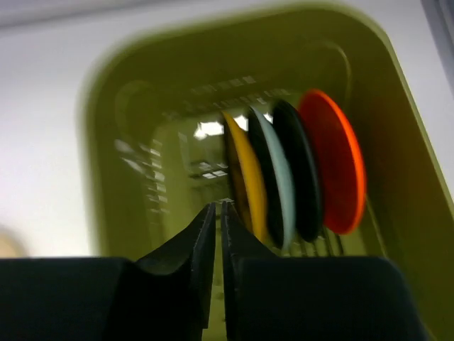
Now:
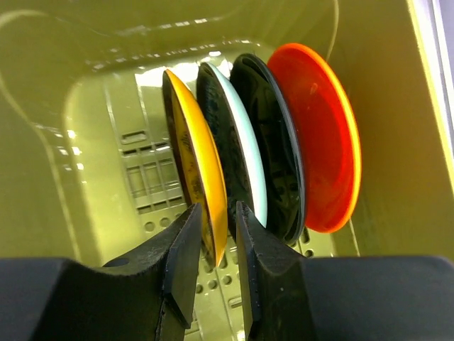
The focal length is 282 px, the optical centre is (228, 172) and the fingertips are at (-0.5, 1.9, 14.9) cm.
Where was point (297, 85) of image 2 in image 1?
[316, 121]
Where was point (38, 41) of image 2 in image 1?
[143, 100]
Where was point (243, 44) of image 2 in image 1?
[282, 94]
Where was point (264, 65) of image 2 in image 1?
[292, 108]
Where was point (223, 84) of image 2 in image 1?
[262, 122]
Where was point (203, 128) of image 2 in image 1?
[250, 157]
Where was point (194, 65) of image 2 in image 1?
[245, 111]
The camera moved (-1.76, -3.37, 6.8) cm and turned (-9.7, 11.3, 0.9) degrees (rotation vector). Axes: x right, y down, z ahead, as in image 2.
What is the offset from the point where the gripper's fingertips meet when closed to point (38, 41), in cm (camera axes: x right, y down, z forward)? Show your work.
In image 1: (143, 100)
Lens distortion: small
Without the rotation = (143, 100) rotated by (9.7, -11.3, -0.9) degrees = (68, 39)
Shift in x = 68 - 38 = 30 px
Pixels from centre = 68 - 228 = -160 px
Depth = (focal length × move right - pixels from centre × move ahead) / shift = (282 × (-1.76) - (-160) × 6.8) / 30 = (-496.32 - (-1088)) / 30 = 591.68 / 30 = 19.7 cm
Right of the camera ≈ -13.5 cm
Down from the camera ≈ -9.3 cm
Offset = (right, down, depth) - fingertips = (-13.5, -9.3, 19.7) - (-0.5, 1.9, 14.9) = (-13.0, -11.2, 4.8) cm
Would the fingertips close on that exact spot? no
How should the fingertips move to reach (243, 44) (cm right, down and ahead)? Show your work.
In image 1: (282, 94)
Lens distortion: small
Without the rotation = (282, 94) rotated by (9.7, -11.3, -0.9) degrees = (226, 41)
Shift in x = 226 - 243 = -17 px
Pixels from centre = 226 - 228 = -2 px
Depth = (focal length × move right - pixels from centre × move ahead) / shift = (282 × (-1.76) - (-2) × 6.8) / (-17) = (-496.32 - (-13.6)) / (-17) = -482.72 / (-17) = 28.4 cm
Right of the camera = (x - centre x) × depth / focal length = (243 - 228) × 28.4 / 282 = 1.5 cm
Down from the camera = (y - centre y) × depth / focal length = (44 - 172) × 28.4 / 282 = -12.9 cm
Offset = (right, down, depth) - fingertips = (1.5, -12.9, 28.4) - (-0.5, 1.9, 14.9) = (2.0, -14.8, 13.5) cm
Would the fingertips close on that exact spot? no
